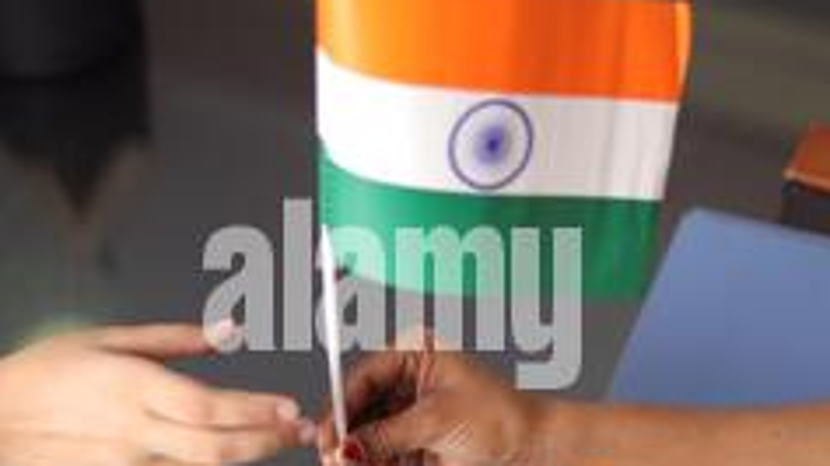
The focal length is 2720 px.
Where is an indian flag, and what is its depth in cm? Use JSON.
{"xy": [495, 120], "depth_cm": 116.1}
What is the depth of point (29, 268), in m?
1.379
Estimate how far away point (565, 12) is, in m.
1.126
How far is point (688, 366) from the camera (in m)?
1.327
